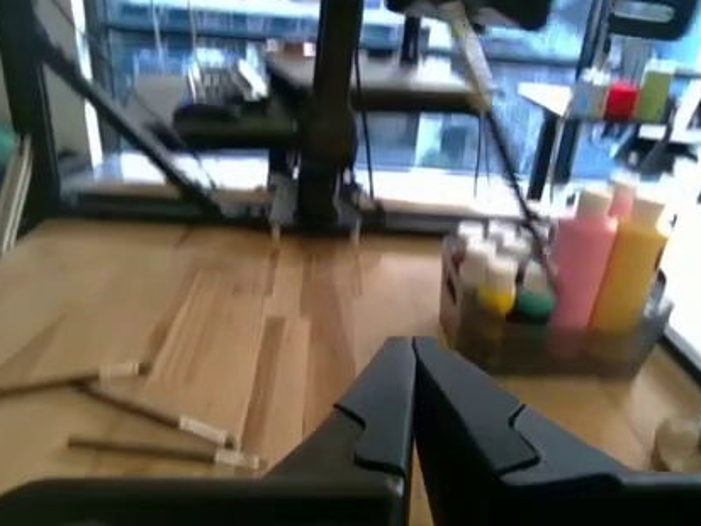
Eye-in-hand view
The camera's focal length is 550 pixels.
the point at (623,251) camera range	47 centimeters
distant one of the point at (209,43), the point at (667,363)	the point at (209,43)
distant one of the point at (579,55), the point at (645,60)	the point at (579,55)
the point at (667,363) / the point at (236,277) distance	46 centimeters
